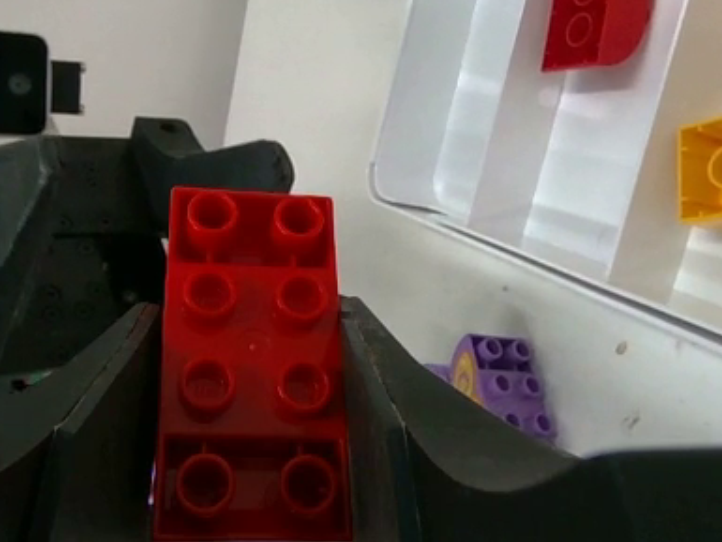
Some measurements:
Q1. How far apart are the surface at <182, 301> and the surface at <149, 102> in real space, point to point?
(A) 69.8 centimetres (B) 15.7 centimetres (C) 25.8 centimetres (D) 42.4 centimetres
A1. A

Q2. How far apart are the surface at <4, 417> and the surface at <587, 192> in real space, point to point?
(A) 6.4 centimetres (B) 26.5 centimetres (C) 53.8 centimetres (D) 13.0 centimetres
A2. B

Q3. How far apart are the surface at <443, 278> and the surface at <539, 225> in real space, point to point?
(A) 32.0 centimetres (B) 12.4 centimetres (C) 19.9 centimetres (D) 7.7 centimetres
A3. D

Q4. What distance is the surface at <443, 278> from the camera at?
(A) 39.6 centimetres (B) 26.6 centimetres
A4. A

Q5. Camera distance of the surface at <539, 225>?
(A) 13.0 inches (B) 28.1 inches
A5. A

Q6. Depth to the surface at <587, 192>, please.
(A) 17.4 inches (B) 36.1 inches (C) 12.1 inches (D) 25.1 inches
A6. C

